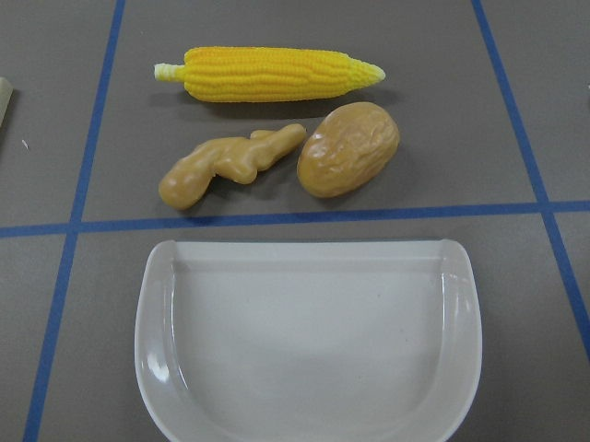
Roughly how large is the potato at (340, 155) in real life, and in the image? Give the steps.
True span ≈ 8.9 cm
Edge pixels: (306, 190), (385, 111)
Span in pixels = √((385 - 306)² + (190 - 111)²) = 112 px
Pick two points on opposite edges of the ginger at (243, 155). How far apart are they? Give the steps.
True span ≈ 13.2 cm
Edge pixels: (158, 189), (305, 132)
Span in pixels = √((305 - 158)² + (189 - 132)²) = 158 px
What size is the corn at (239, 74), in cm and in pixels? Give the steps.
True span ≈ 21.1 cm
Edge pixels: (155, 74), (384, 74)
Span in pixels = 384 - 155 = 229 px
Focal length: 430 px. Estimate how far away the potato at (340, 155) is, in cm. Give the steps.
Distance from the camera = focal length · true span / span in pixels = 430 · 8.9 / 112 = 34.2 cm
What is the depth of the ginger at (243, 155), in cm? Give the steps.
Distance from the camera = focal length · true span / span in pixels = 430 · 13.2 / 158 = 35.9 cm
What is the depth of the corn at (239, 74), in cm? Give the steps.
Distance from the camera = focal length · true span / span in pixels = 430 · 21.1 / 229 = 39.6 cm
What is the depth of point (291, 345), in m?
0.314
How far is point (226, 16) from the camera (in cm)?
46.9
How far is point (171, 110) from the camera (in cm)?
41.4
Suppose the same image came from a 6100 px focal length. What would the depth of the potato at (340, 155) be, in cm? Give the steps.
Distance from the camera = focal length · true span / span in pixels = 6100 · 8.9 / 112 = 484.7 cm
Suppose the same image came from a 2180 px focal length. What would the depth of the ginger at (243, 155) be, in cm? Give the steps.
Distance from the camera = focal length · true span / span in pixels = 2180 · 13.2 / 158 = 182.1 cm
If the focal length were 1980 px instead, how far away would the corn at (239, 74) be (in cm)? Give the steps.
Distance from the camera = focal length · true span / span in pixels = 1980 · 21.1 / 229 = 182.4 cm
